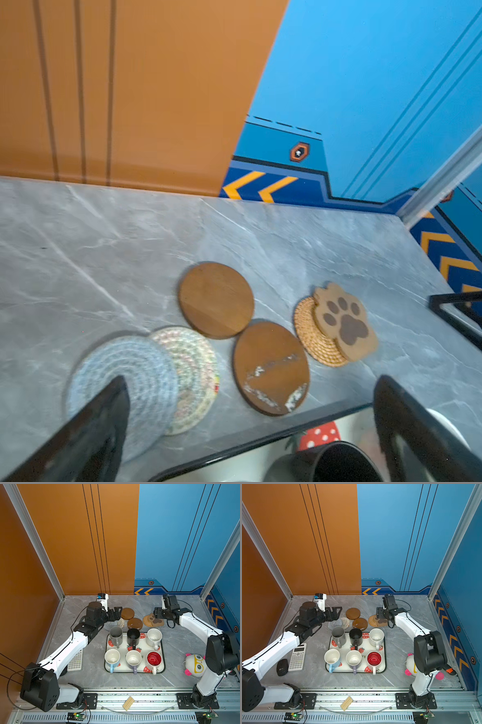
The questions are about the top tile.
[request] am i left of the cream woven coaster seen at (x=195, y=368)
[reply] No
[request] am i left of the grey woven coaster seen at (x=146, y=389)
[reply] No
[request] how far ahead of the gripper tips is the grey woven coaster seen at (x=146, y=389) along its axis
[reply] Roughly 0.131 m ahead of the tips.
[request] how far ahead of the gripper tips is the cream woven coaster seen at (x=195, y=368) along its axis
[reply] About 0.169 m along the axis.
